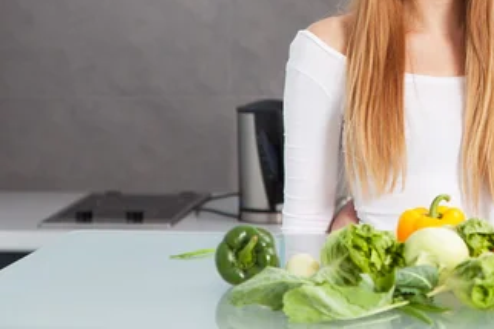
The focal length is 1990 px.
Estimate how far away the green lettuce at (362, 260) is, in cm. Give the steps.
Edge pixels: (320, 259), (404, 260)
Physical size ≈ 10.6 cm
Apparent size = sqrt((404 - 320)^2 + (260 - 259)^2) = 84 px
Distance = focal length * physical size / apparent size = 1990 * 10.6 / 84 = 251.1 cm
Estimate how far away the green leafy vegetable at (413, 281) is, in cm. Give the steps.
Edge pixels: (394, 281), (438, 281)
Physical size ≈ 5.4 cm
Apparent size = 438 - 394 = 44 px
Distance = focal length * physical size / apparent size = 1990 * 5.4 / 44 = 244.2 cm
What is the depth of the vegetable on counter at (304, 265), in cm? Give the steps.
Edge pixels: (285, 265), (319, 265)
Physical size ≈ 4.4 cm
Apparent size = 319 - 285 = 34 px
Distance = focal length * physical size / apparent size = 1990 * 4.4 / 34 = 257.5 cm
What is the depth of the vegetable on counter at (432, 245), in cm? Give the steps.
Edge pixels: (403, 250), (469, 250)
Physical size ≈ 8.3 cm
Apparent size = 469 - 403 = 66 px
Distance = focal length * physical size / apparent size = 1990 * 8.3 / 66 = 250.3 cm
